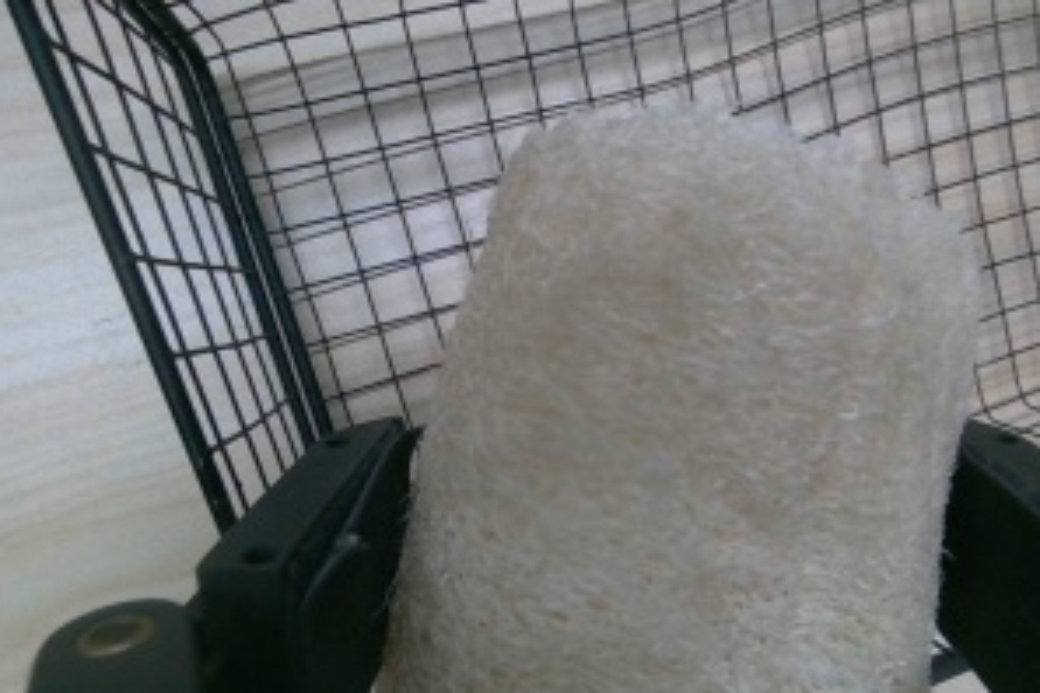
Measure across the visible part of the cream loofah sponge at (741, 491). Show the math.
Physical size ≈ 5.6 cm
Edges: (415, 461), (942, 510)
Size in pixels = √((942 - 415)² + (510 - 461)²) = 529 px
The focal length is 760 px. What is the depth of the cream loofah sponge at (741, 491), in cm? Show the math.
Depth = focal length · physical size / size in pixels = 760 · 5.6 / 529 = 8.0 cm
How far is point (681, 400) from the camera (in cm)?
7.4
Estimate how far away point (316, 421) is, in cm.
17.8
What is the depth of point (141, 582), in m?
0.176
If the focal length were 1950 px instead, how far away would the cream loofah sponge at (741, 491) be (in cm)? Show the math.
Depth = focal length · physical size / size in pixels = 1950 · 5.6 / 529 = 20.6 cm
